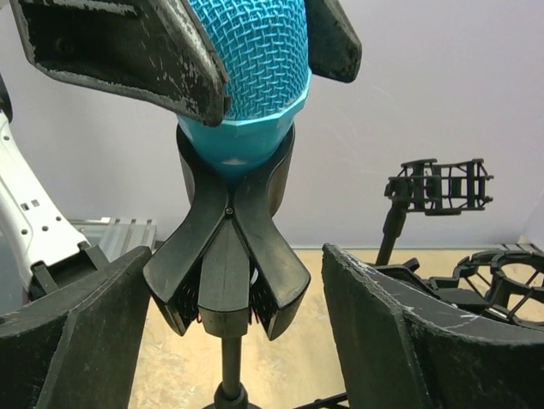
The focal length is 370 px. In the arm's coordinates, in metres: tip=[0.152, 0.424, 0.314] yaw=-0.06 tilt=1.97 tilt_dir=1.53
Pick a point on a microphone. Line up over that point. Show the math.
Microphone: at (255, 26)
Spot straight below the gripper: (233, 273)
Offset right in the picture ≈ 0.001 m
Offset up in the picture ≈ -0.019 m (as if seen from straight overhead; perspective puts the point's pixel above the landing spot)
Picture right, in the arm's axes = (cos(yaw), sin(yaw)) = (cos(-0.06), sin(-0.06)) = (0.998, -0.060)
Picture up, in the arm's axes = (-sin(yaw), cos(yaw)) = (0.060, 0.998)
Move = offset right · picture right + offset up · picture up = 0.001 · (0.998, -0.060) + (-0.019) · (0.060, 0.998) = (0.000, -0.019) m
Target = tip + move = (0.152, 0.424) + (0.000, -0.019) = (0.152, 0.405) m
Length of the move = √(0.000² + (-0.019)²) = 0.019 m
Already lined up (within 0.02 m)? 0.019 < 0.02, so yes
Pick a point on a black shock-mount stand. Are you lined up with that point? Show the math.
Black shock-mount stand: at (225, 271)
Spot straight below the gripper: (233, 273)
Offset right in the picture ≈ -0.003 m
Offset up in the picture ≈ -0.031 m
Picture right, in the arm's axes = (cos(yaw), sin(yaw)) = (cos(-0.06), sin(-0.06)) = (0.998, -0.060)
Picture up, in the arm's axes = (-sin(yaw), cos(yaw)) = (0.060, 0.998)
Move = offset right · picture right + offset up · picture up = -0.003 · (0.998, -0.060) + (-0.031) · (0.060, 0.998) = (-0.005, -0.031) m
Target = tip + move = (0.152, 0.424) + (-0.005, -0.031) = (0.147, 0.393) m
Length of the move = √((-0.005)² + (-0.031)²) = 0.031 m
Lined up (within 0.02 m)? 0.031 ≥ 0.02, so no
